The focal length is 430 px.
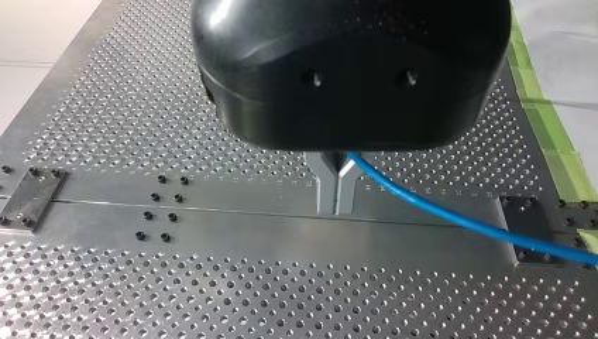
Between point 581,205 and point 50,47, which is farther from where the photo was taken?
point 50,47

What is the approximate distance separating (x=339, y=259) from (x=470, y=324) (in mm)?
155

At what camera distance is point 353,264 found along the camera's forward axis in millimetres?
499

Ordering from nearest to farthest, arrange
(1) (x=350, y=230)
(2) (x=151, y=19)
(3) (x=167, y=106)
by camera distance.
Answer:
(1) (x=350, y=230)
(3) (x=167, y=106)
(2) (x=151, y=19)

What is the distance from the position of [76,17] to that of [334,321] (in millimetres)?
792

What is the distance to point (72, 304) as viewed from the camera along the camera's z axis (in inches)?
18.14

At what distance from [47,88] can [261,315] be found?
534mm

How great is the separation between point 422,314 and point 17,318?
1.402 ft

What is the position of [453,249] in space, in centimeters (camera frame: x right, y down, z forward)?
(17.9, 8.0, 51.5)

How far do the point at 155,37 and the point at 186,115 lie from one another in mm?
234

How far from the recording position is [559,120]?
0.670 metres

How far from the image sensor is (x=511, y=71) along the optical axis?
2.464 ft

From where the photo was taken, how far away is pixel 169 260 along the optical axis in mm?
497

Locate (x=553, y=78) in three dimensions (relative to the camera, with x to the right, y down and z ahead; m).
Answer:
(0.434, -0.181, 0.748)

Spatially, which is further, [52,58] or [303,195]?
[52,58]

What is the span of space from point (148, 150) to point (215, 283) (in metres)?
0.237

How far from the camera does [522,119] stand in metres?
0.670

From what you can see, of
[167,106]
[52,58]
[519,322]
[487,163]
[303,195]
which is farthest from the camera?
[52,58]

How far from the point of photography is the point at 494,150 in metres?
0.624

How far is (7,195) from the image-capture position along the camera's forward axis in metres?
0.555

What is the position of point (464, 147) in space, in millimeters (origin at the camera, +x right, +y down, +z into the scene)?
(235, -51, 628)

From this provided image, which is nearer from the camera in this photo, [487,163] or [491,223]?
[491,223]

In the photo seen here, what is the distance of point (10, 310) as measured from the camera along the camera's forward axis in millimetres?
455
